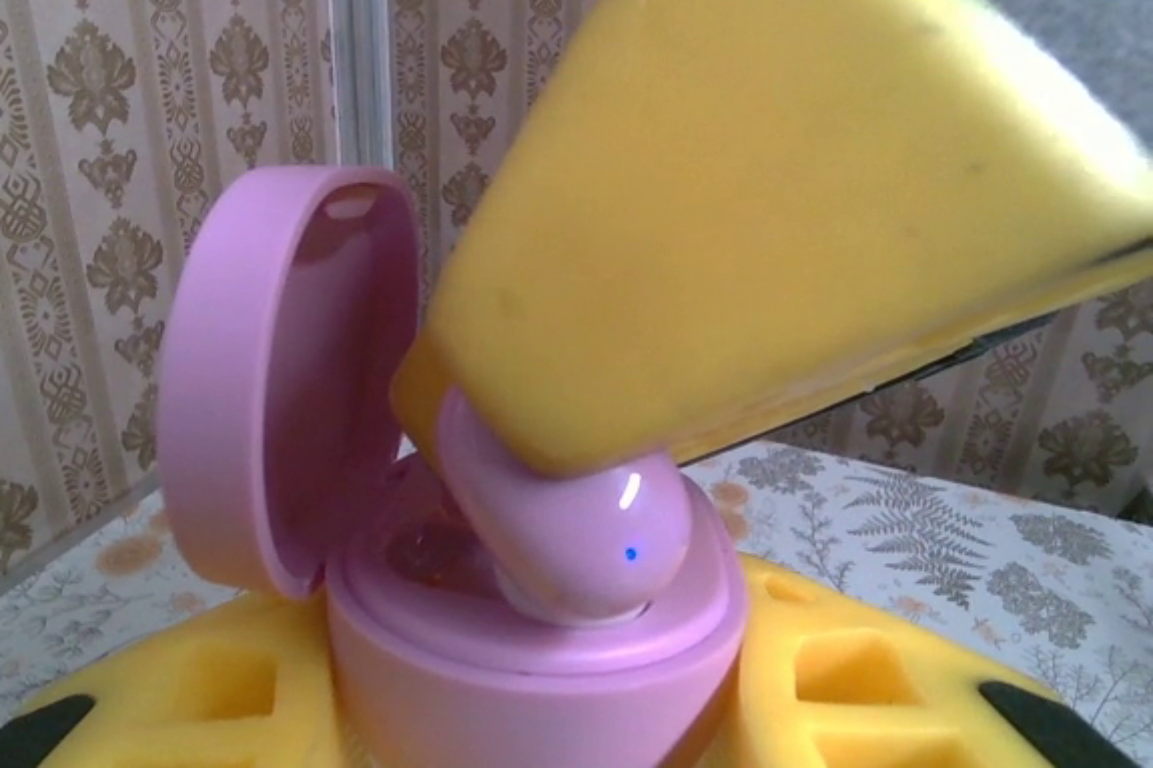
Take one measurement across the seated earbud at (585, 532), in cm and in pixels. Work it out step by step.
True size ≈ 1.8 cm
Endpoints: (452, 492), (682, 561)
Size in pixels = √((682 − 452)² + (561 − 492)²) = 240 px
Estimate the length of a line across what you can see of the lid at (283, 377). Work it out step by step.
True size ≈ 3.8 cm
Endpoints: (253, 589), (313, 166)
Size in pixels = √((313 − 253)² + (589 − 166)²) = 427 px
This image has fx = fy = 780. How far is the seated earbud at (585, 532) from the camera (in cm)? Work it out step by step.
Distance = focal length × true size / size in pixels = 780 × 1.8 / 240 = 5.8 cm
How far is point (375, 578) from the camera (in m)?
0.07
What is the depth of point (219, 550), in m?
0.07
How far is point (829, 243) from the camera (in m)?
0.04
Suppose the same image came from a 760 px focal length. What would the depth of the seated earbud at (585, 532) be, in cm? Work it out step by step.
Distance = focal length × true size / size in pixels = 760 × 1.8 / 240 = 5.7 cm
